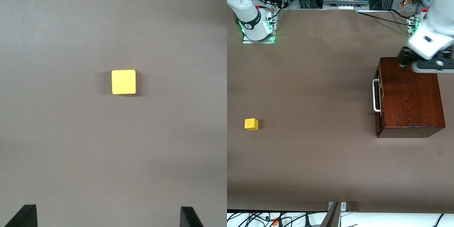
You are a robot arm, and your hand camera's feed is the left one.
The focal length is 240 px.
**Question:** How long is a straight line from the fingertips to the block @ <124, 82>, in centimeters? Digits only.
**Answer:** 38.2

